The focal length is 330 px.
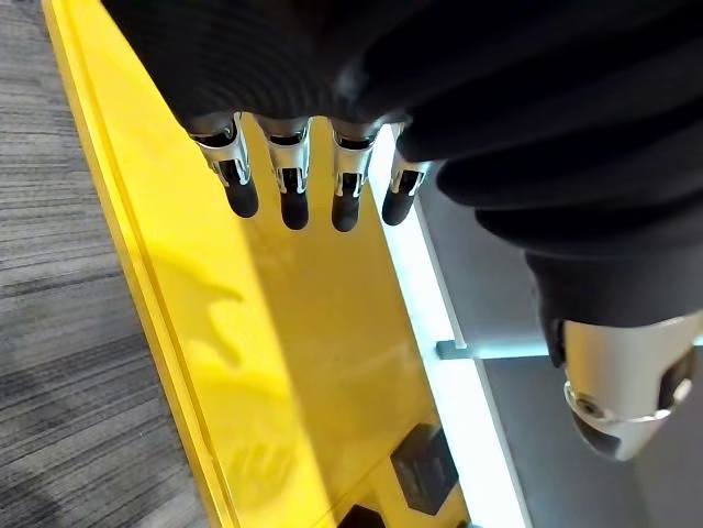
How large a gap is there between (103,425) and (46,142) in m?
0.400

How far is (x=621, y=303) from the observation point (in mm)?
83

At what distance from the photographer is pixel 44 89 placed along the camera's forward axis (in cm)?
47.3

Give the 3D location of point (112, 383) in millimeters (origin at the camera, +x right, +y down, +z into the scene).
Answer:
(-347, 151, 468)

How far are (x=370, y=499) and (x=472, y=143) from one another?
1.739 feet

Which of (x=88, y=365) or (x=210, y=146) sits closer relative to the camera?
(x=210, y=146)

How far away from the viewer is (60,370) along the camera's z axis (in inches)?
17.05

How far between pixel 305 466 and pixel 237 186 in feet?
1.260

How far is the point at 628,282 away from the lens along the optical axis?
76mm

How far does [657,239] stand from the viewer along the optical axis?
0.059 meters

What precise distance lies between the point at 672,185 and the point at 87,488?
24.59 inches

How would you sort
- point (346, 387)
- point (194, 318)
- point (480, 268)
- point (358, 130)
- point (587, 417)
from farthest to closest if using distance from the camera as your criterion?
point (480, 268) → point (346, 387) → point (194, 318) → point (587, 417) → point (358, 130)

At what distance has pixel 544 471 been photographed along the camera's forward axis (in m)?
0.896

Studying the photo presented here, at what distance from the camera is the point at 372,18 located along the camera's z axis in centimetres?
5.3

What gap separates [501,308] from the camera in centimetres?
90.5

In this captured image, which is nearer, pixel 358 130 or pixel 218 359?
pixel 358 130

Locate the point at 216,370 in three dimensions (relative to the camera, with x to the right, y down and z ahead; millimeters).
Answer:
(-158, 105, 368)

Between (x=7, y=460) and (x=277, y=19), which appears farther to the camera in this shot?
(x=7, y=460)

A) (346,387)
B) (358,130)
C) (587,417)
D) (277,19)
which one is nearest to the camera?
(277,19)

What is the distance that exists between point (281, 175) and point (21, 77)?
0.589 meters

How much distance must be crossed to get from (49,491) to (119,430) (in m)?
0.091

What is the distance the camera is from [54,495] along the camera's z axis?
40.7 cm

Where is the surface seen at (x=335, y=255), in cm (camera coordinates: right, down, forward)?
(-3.9, -3.0, 51.4)
